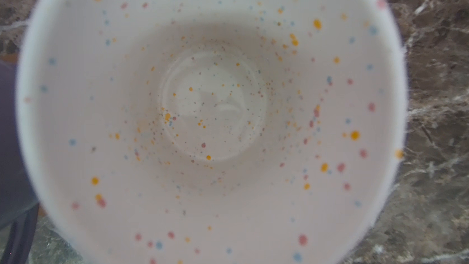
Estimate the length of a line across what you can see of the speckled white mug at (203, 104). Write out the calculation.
Actual span ≈ 9.0 cm
Edges: (16, 104), (406, 104)
Span in the image = 406 − 16 = 390 px
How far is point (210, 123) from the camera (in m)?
0.126
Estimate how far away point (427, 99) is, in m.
0.153
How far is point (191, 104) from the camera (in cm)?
12.6
